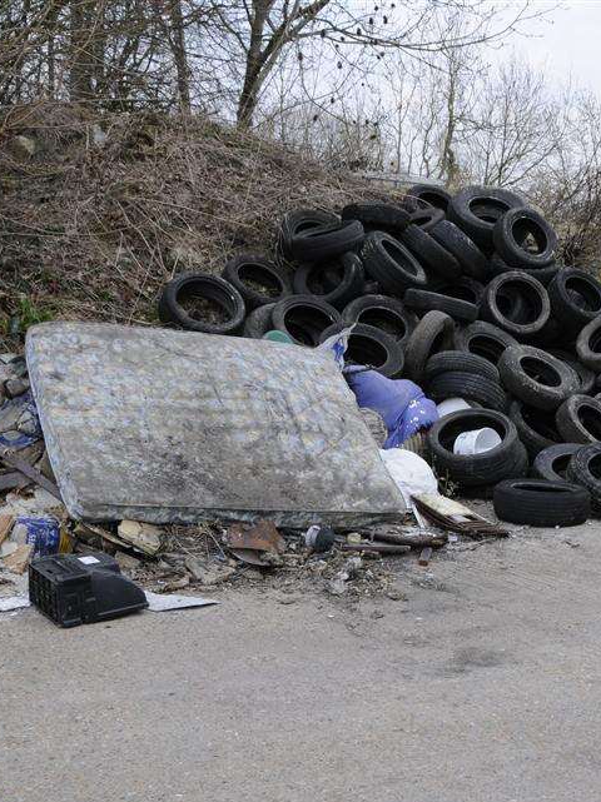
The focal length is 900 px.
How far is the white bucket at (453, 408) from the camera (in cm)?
872.7
